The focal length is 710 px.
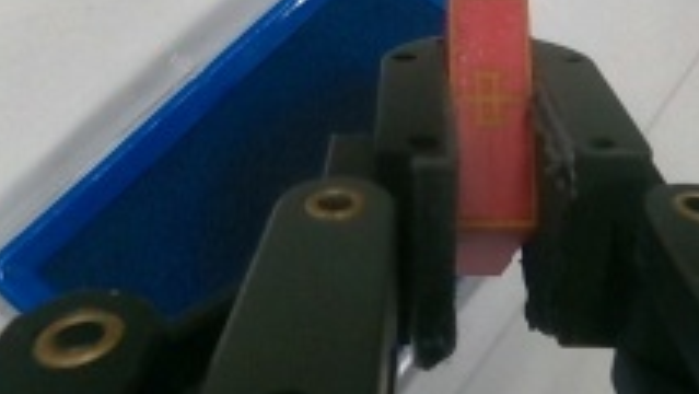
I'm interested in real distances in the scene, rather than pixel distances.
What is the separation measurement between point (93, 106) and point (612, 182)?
15.4cm

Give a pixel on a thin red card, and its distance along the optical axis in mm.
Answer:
[490,123], 100 mm

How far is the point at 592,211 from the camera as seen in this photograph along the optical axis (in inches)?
3.25

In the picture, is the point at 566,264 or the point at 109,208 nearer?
the point at 566,264

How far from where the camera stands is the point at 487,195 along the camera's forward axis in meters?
0.10

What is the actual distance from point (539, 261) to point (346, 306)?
4.0 cm

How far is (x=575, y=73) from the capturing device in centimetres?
10.0

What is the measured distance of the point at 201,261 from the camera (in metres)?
0.17

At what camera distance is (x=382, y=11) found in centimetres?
19.1

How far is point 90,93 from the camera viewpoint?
7.81 inches

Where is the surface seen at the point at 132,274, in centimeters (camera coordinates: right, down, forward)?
(-4.7, 1.7, 16.6)

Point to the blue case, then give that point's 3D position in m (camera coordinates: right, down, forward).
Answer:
(211, 159), at (-0.032, -0.009, 0.176)

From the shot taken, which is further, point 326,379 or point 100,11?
point 100,11

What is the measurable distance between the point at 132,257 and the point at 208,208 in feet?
0.06

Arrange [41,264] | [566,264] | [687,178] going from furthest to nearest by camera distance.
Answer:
1. [687,178]
2. [41,264]
3. [566,264]

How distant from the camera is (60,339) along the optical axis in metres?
0.07

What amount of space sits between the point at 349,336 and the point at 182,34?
6.35 inches

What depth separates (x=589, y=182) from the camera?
0.08 meters

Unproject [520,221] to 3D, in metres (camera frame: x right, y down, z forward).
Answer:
(0.024, 0.003, 0.097)
